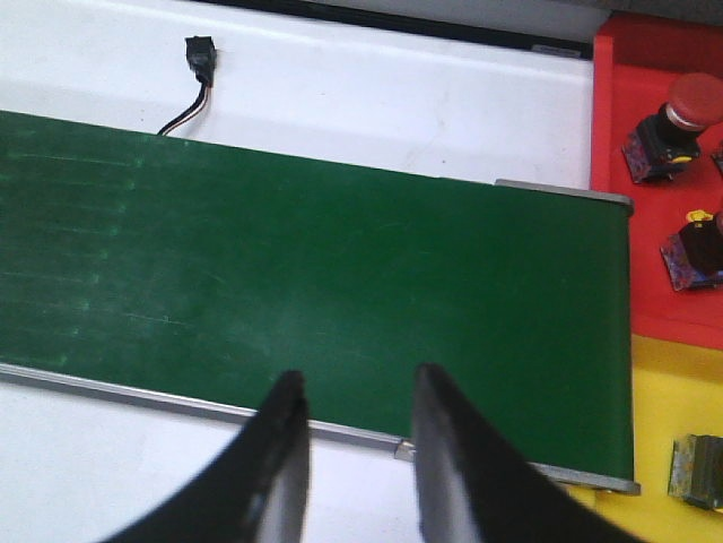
The range from the camera to the red tray located at <616, 182> is 0.397 m.
The red-capped button located at <677, 119> has a depth from the camera of 0.341 m.
Along the depth axis, the spot at pixel <110, 61> lies beyond the greyish block located at <699, 473> by 0.155 m.
Looking through the camera, the spot at pixel <316, 444> is about 0.330 m away.
The estimated depth of the yellow tray located at <667, 420> from the camera is 0.333 m.
